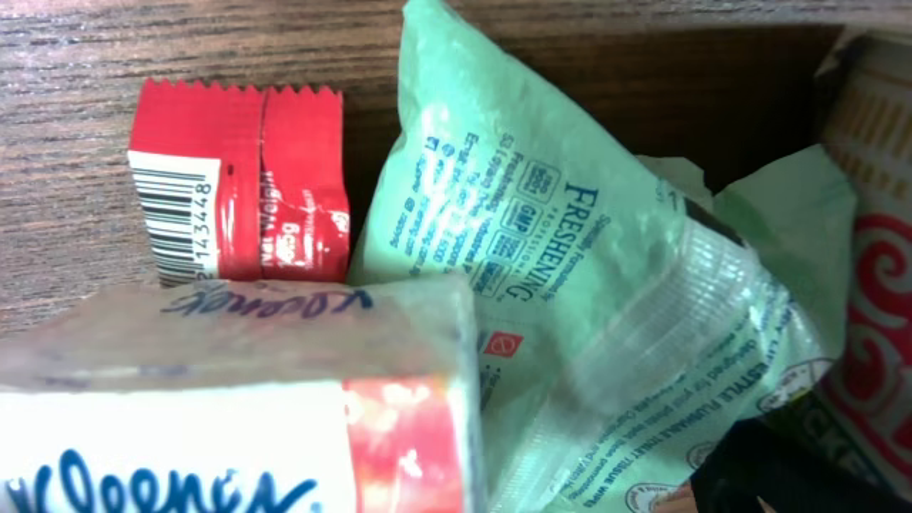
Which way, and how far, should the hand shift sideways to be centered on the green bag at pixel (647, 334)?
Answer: 2.9 cm to the right
